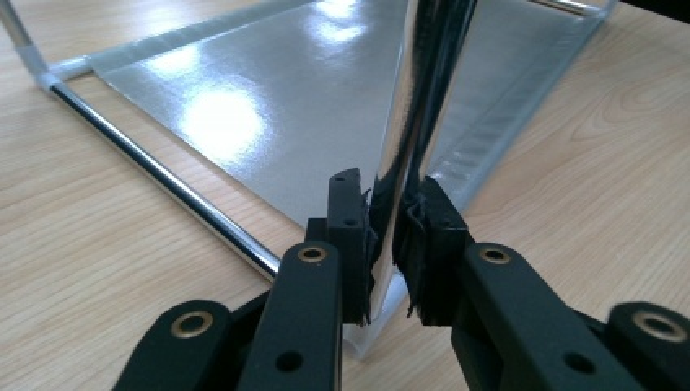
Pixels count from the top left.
what is distance of the surface at (391, 354) to the camera
I need it in cm. No need to be exact. Tell me briefly. Roughly 13 cm from the viewpoint.
How much extra distance from the camera does the surface at (353, 36) have compared with the surface at (36, 196) (cm)? No need to be exact. Answer in a sentence. The gap is 15 cm.
camera distance: the surface at (438, 362) less than the surface at (498, 188)? Reply YES or NO. YES
I want to know how far the surface at (438, 362) is from the surface at (353, 36). I need it in cm. No need to be exact. Tell me briefly. Best guess: 28 cm.
